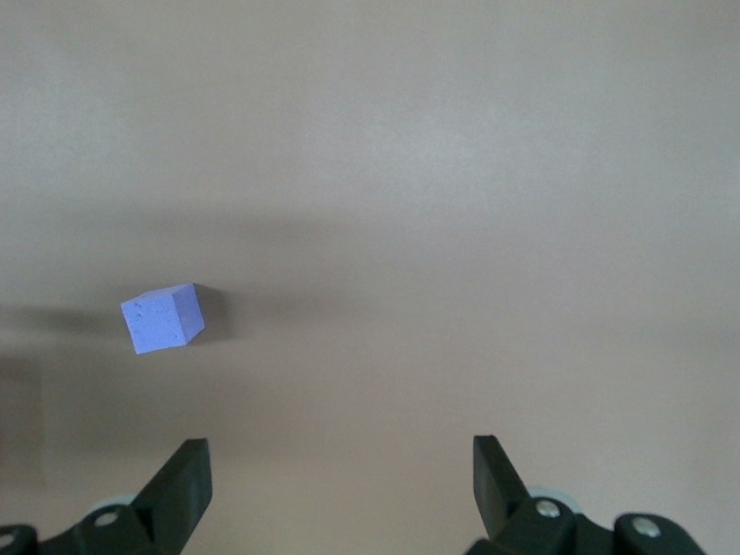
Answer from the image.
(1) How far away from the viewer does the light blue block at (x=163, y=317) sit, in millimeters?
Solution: 490 mm
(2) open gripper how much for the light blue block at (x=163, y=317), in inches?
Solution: 3 in
